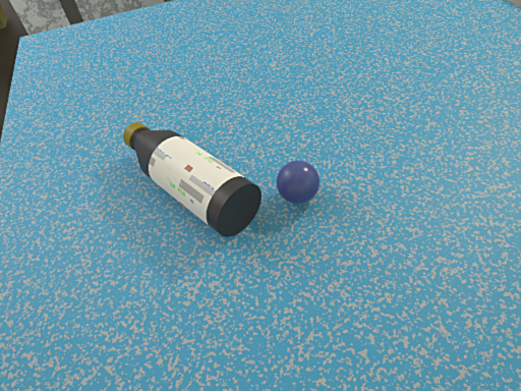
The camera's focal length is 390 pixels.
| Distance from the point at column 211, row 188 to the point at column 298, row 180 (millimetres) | 81 |
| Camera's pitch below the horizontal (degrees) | 48 |
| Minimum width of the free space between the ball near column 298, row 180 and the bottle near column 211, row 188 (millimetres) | 18 |
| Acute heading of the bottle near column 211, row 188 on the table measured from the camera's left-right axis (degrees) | 44 |
